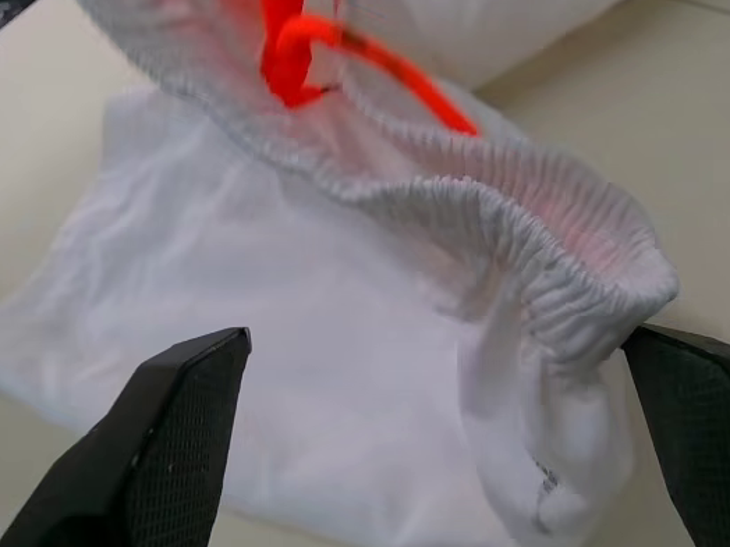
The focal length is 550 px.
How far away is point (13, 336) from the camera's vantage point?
0.239m

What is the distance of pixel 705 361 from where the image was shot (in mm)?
74

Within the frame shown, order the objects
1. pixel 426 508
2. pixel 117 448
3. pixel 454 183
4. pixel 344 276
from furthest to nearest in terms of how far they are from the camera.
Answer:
pixel 344 276
pixel 426 508
pixel 454 183
pixel 117 448

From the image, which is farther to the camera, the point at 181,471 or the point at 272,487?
the point at 272,487

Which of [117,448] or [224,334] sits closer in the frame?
[117,448]

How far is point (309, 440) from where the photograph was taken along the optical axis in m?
0.166

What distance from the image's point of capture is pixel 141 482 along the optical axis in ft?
0.198

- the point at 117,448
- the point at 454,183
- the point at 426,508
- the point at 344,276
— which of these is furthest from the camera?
the point at 344,276

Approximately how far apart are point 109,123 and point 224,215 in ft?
0.361

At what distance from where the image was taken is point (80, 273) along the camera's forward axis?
0.248 m

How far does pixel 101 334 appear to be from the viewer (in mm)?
226

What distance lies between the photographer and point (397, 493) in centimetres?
14.8

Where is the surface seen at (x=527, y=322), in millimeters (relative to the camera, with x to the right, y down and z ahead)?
(27, 8, 90)

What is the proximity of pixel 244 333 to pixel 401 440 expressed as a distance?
7.6cm

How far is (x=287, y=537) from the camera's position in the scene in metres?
0.155

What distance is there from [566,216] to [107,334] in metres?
0.195

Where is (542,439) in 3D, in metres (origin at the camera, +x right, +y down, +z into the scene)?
(0.031, 0.029, 0.094)

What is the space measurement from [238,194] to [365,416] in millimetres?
118

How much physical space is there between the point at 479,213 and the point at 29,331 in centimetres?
22.4

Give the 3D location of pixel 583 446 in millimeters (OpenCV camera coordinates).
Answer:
(37, 30, 91)

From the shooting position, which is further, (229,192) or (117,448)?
(229,192)

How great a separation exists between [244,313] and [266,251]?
1.06 inches

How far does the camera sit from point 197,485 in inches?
2.90
